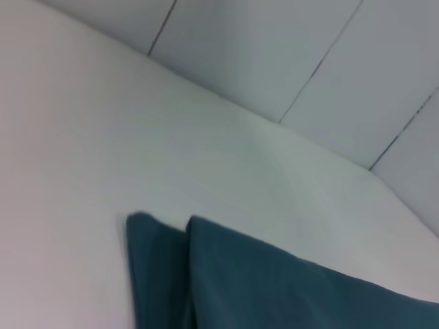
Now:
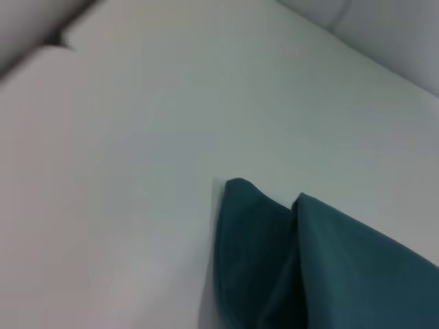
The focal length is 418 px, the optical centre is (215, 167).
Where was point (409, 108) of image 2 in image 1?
[225, 122]
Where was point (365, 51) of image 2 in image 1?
[186, 73]
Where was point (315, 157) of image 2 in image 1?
[126, 168]
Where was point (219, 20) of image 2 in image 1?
[24, 41]
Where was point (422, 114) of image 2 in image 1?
[237, 127]
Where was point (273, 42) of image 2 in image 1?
[88, 63]
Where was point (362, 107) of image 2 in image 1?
[180, 122]
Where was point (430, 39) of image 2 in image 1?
[239, 61]
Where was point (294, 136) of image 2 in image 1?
[105, 150]
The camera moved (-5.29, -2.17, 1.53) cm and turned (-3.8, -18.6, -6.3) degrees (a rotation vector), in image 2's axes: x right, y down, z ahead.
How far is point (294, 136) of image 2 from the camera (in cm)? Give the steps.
Same point in image 1: (105, 150)
Lens distortion: small
Corrected for the turn = (105, 150) rotated by (3.8, 18.6, 6.3) degrees = (247, 119)
Parallax in x = 247 − 294 = -47 px
Pixels from centre = 247 − 215 = 32 px
Depth = (focal length × move right − pixels from centre × move ahead) / parallax = (418 × (-5.29) − 32 × 1.53) / (-47) = (-2211.22 − 48.96) / (-47) = -2260.18 / (-47) = 48.1 cm
